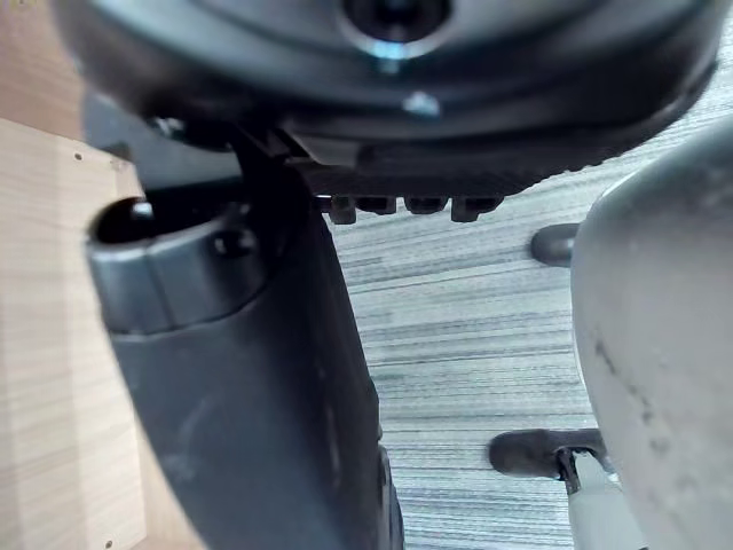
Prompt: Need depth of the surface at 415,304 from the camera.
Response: 57.9 centimeters

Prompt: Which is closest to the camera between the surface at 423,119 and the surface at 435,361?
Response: the surface at 423,119

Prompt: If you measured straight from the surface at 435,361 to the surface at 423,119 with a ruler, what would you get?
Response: 55.4 centimeters

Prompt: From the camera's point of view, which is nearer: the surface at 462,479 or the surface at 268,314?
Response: the surface at 268,314

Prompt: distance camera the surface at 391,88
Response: 4.2 centimeters

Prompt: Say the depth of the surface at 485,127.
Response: 4.9 centimeters

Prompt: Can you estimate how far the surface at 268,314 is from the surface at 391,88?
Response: 3.2 centimeters

